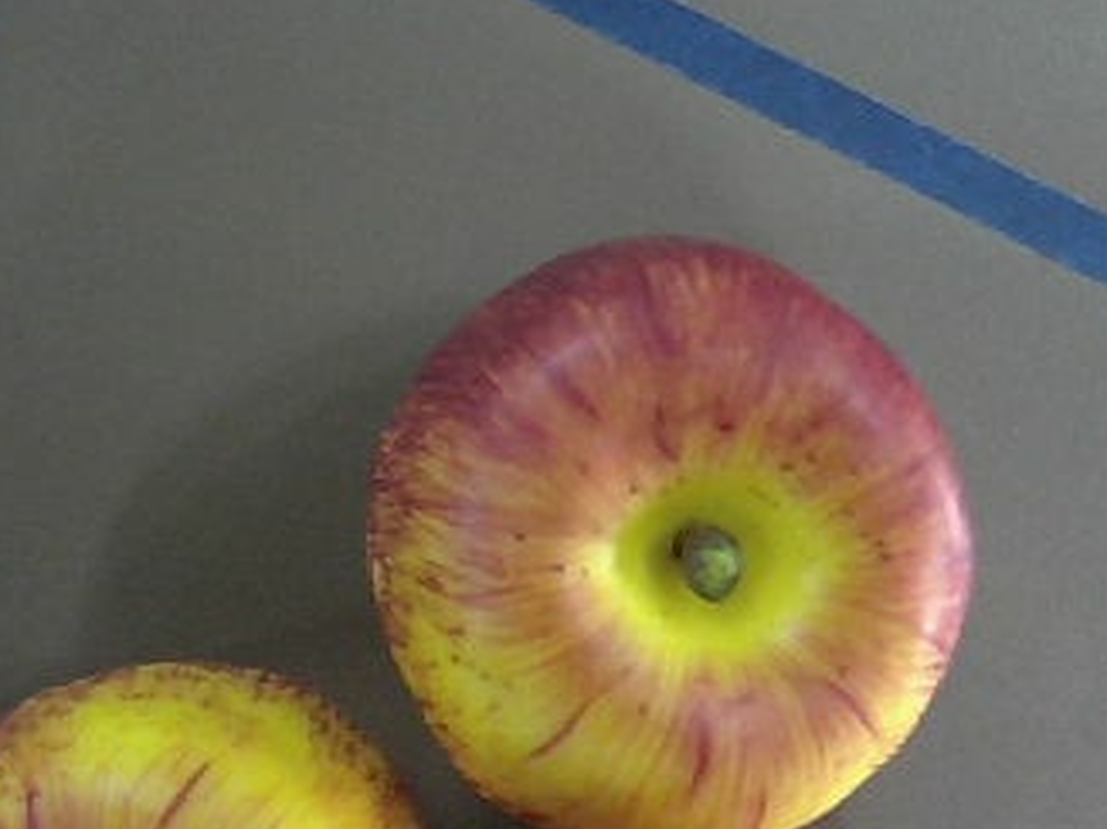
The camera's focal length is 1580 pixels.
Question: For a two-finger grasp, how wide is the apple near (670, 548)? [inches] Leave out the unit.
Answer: 2.6

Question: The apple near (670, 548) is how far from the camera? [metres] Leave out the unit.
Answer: 0.173

